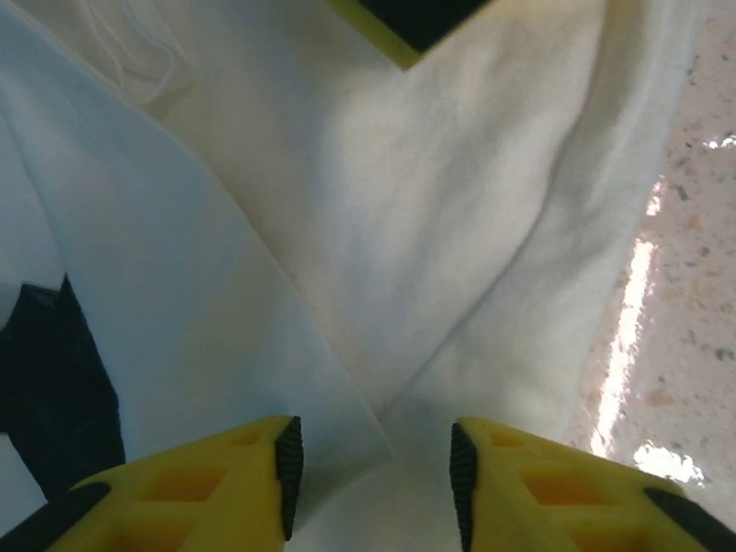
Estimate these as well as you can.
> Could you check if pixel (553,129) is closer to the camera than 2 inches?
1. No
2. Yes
1.
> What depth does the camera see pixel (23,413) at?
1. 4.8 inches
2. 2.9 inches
1.
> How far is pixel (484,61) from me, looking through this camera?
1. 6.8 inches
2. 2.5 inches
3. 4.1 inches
3.
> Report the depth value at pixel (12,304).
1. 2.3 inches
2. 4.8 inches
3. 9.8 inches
2.
